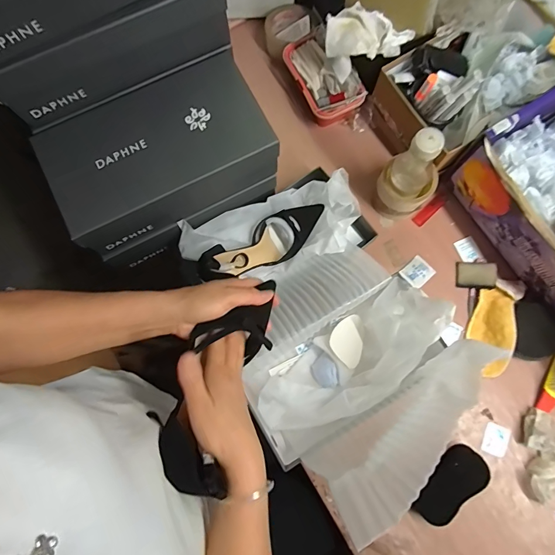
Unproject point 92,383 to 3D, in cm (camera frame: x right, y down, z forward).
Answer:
(-22.9, 13.1, 46.2)

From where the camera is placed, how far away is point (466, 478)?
0.56 m

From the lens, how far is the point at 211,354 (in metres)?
0.41

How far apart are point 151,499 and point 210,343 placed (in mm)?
159

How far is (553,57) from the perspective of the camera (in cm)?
62.0

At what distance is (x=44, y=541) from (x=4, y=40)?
464mm

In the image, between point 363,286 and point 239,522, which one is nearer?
point 239,522

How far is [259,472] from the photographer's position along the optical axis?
34.9 cm

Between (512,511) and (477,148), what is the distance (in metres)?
0.57

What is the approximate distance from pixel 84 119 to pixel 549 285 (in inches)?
28.71

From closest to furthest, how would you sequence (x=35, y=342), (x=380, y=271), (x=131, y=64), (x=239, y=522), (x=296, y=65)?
1. (x=239, y=522)
2. (x=35, y=342)
3. (x=131, y=64)
4. (x=380, y=271)
5. (x=296, y=65)

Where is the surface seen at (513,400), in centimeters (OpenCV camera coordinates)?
(38.7, 20.1, 61.1)

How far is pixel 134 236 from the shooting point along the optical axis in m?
0.56

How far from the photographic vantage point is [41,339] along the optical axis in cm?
37.1

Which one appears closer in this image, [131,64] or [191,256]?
[131,64]

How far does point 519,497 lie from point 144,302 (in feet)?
2.11

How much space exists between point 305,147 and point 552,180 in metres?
0.41

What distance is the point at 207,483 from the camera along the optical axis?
0.33m

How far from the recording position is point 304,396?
0.56 m

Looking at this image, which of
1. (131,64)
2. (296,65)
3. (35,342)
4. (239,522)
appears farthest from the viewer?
(296,65)

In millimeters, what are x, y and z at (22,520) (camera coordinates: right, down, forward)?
(-143, 136, 209)

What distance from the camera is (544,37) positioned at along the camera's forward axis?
0.64m

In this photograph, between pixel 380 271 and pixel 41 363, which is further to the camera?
pixel 380 271
